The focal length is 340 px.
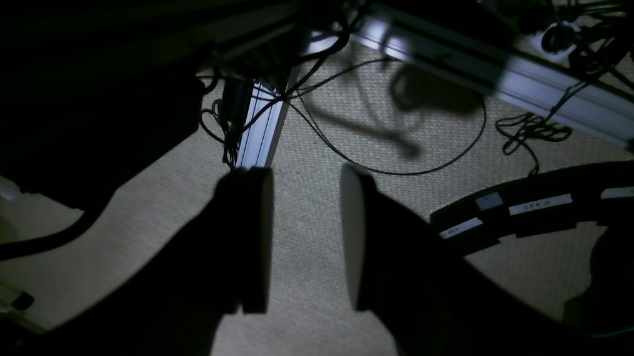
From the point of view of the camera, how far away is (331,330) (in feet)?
2.455

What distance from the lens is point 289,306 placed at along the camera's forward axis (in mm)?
745

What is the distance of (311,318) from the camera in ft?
2.447

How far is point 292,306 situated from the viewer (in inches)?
29.18
